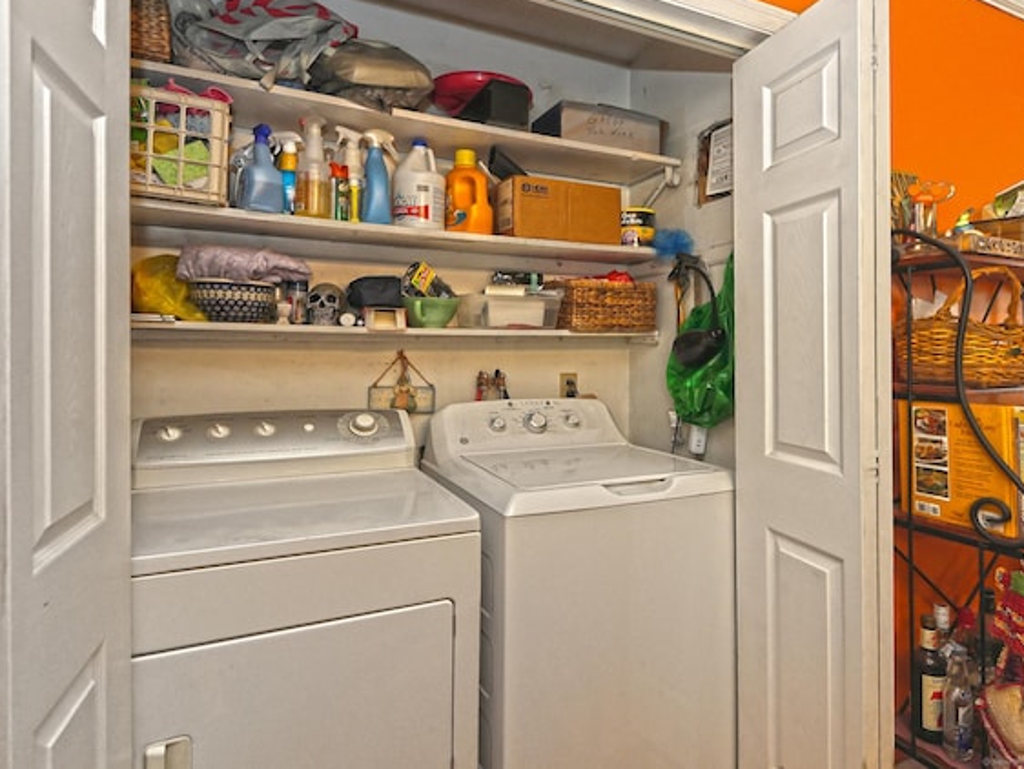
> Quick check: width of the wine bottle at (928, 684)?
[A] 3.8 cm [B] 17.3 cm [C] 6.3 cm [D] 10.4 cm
C
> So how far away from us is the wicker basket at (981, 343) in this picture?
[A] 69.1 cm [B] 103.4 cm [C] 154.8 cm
C
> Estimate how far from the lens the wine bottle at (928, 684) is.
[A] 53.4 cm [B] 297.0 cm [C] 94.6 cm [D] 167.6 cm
D
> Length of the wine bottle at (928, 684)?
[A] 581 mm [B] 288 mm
B
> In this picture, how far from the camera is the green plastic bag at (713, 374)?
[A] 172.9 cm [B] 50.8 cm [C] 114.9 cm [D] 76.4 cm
A
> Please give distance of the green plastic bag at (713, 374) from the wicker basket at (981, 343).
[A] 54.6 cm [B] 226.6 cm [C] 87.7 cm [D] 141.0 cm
A
